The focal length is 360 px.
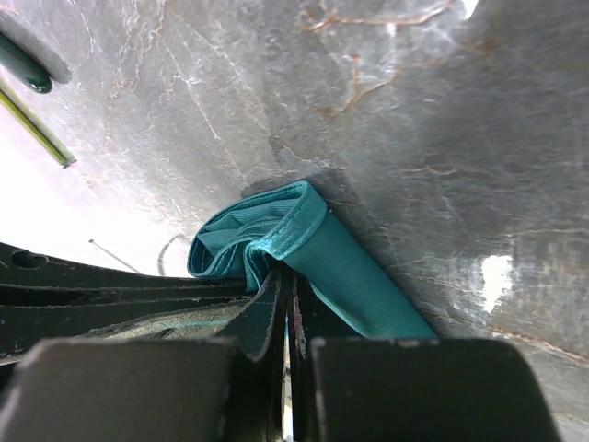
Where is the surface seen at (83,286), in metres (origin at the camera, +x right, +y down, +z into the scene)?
(-0.069, 0.021, 0.117)

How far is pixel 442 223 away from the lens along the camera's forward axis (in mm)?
88

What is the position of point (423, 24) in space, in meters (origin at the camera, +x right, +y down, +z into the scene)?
(0.022, -0.034, 0.061)

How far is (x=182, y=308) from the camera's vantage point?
12.5 cm

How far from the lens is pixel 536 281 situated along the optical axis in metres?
0.082

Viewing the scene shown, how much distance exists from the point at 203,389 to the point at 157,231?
26.2 cm

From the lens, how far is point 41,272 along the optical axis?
0.114 m

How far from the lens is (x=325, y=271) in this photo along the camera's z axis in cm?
11.0

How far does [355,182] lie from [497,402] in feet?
0.240

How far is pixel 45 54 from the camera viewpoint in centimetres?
18.0

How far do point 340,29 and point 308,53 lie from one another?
0.41 inches

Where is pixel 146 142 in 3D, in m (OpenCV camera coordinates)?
(-0.070, -0.038, 0.173)

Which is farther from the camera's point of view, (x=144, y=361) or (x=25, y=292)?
(x=25, y=292)

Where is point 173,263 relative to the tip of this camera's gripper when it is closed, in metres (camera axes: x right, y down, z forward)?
(-0.104, 0.017, 0.171)

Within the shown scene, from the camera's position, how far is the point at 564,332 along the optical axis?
0.086 m

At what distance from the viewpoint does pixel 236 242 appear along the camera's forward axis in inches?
5.19

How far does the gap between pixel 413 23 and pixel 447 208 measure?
4.1 centimetres

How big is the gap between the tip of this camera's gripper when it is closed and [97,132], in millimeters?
149

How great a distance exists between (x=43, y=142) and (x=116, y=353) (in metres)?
0.352

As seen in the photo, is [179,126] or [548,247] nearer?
[548,247]

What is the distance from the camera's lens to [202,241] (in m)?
0.143

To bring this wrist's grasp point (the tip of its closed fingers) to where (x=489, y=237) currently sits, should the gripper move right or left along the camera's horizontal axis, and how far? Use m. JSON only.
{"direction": "right", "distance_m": 0.047}

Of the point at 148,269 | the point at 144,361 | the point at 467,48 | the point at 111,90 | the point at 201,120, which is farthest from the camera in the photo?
the point at 148,269

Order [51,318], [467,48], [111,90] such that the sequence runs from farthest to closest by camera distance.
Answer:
[111,90], [51,318], [467,48]

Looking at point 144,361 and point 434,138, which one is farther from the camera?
point 434,138

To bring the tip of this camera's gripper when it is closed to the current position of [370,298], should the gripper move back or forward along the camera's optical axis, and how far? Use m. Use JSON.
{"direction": "back", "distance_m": 0.038}
